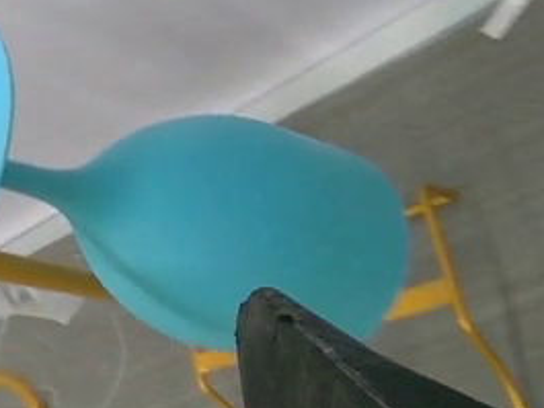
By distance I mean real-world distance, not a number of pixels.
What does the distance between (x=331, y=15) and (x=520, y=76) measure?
10.6 centimetres

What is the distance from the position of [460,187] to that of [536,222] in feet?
0.137

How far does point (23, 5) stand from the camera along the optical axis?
440mm

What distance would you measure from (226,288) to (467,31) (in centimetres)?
30.4

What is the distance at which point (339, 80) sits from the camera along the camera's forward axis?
1.824 feet

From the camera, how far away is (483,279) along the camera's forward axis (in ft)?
1.594

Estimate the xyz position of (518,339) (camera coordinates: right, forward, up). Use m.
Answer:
(0.113, 0.471, -0.065)

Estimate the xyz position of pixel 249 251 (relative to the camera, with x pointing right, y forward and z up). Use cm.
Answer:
(-0.8, 26.4, -1.4)

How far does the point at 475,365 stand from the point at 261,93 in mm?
211

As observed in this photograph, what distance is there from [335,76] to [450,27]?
70 mm

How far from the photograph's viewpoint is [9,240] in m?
0.677

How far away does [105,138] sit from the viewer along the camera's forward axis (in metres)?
0.590

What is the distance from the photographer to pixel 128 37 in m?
0.494

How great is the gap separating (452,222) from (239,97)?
0.162 meters

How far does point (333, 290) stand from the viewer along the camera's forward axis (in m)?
0.285

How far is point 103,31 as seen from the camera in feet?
1.582

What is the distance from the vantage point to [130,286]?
0.262 m

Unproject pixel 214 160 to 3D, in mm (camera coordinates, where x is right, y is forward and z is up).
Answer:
(-18, 264, 13)
